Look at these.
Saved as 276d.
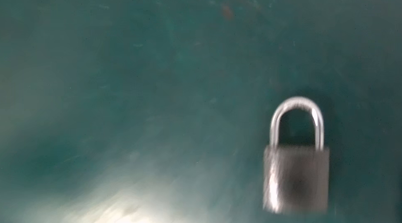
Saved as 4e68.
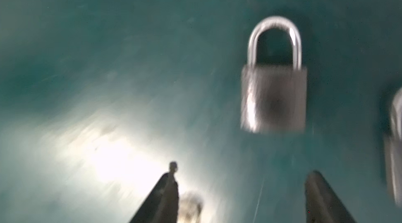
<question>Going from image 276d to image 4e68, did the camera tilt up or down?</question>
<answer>Down.</answer>
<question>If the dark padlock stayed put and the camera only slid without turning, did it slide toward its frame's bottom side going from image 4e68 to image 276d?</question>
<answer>No.</answer>
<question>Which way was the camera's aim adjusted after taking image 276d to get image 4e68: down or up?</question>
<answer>Down.</answer>
